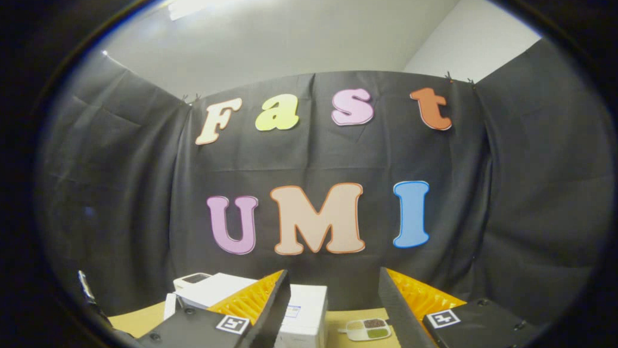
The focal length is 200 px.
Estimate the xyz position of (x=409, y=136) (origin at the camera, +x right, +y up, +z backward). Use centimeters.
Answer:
(43.1, 19.3, -73.4)

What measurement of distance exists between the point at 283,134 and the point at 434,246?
0.86 meters

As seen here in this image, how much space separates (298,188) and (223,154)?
1.445ft

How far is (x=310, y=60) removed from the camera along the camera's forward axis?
1.93 meters

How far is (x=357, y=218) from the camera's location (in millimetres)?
697

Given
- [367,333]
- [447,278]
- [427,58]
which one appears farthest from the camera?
[427,58]

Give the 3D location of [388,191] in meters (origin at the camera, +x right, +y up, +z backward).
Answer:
(0.312, -0.077, -0.703)

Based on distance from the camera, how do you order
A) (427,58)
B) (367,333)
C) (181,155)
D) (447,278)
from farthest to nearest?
(427,58) > (181,155) > (447,278) > (367,333)

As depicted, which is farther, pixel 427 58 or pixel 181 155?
pixel 427 58

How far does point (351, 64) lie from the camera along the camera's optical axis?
198.7 centimetres

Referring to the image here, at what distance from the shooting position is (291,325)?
0.29m

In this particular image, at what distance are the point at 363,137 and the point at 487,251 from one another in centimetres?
82.7

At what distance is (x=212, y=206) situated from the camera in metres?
0.82

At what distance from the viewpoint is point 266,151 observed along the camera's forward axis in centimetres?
83.5

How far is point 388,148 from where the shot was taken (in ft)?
2.43

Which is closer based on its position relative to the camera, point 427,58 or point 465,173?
point 465,173

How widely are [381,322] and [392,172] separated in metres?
0.70

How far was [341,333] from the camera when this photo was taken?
0.44 m

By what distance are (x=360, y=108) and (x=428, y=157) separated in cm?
39.0

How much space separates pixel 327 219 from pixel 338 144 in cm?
34.9

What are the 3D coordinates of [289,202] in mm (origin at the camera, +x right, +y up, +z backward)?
(-80, -126, -758)

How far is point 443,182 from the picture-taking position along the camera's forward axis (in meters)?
0.67
